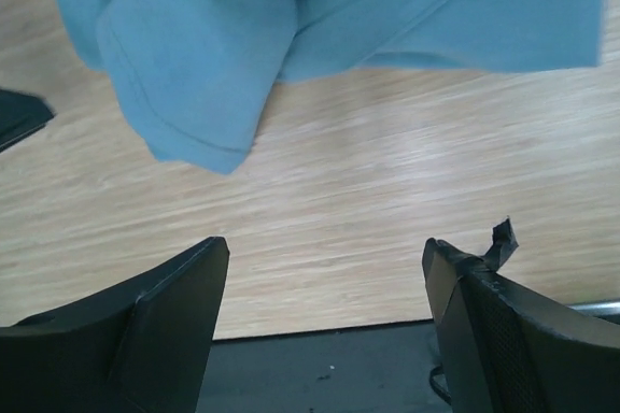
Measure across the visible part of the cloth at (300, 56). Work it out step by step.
Actual span ≈ 31.8 cm
Endpoints: (80, 56), (597, 56)
Span in the image = 597 − 80 = 517 px
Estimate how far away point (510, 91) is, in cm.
24.8
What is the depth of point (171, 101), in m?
0.224
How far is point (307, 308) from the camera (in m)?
0.350
